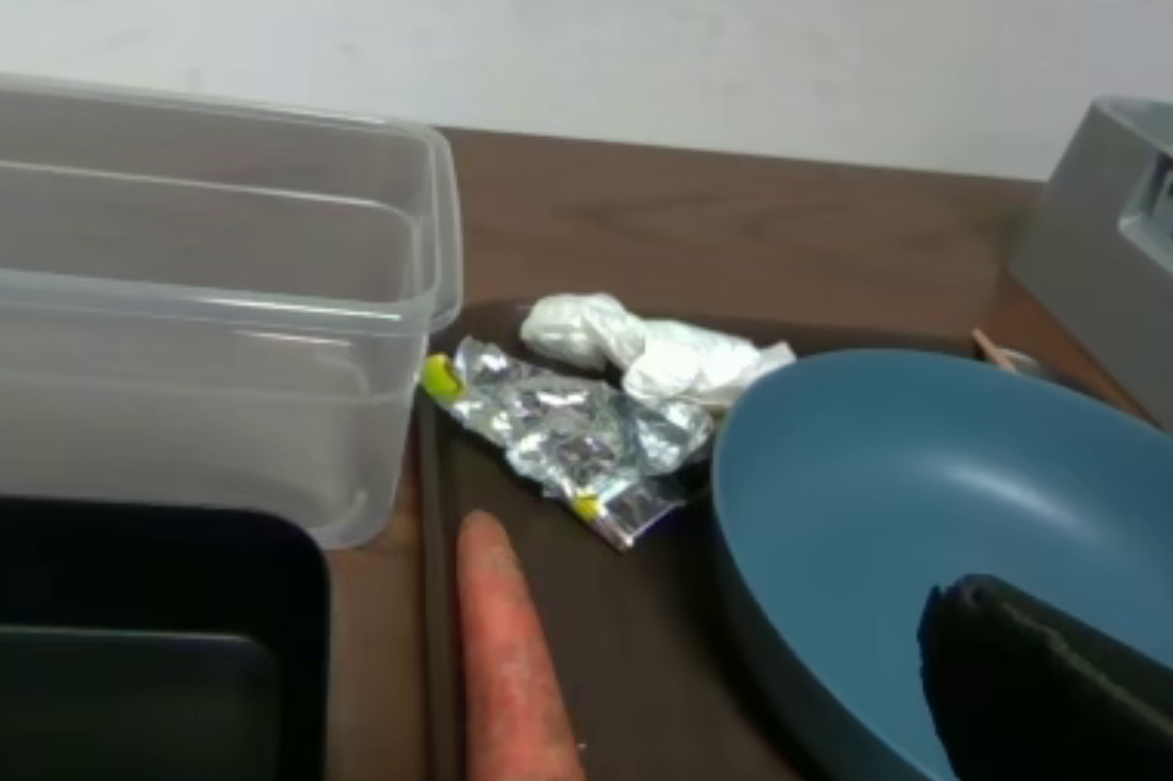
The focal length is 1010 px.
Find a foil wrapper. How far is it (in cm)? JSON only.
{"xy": [594, 442], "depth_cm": 34.9}
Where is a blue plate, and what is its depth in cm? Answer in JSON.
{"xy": [918, 467], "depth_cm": 36.5}
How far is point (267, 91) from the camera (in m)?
0.596
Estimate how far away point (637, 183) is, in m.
0.586
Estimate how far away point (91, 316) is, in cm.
25.1
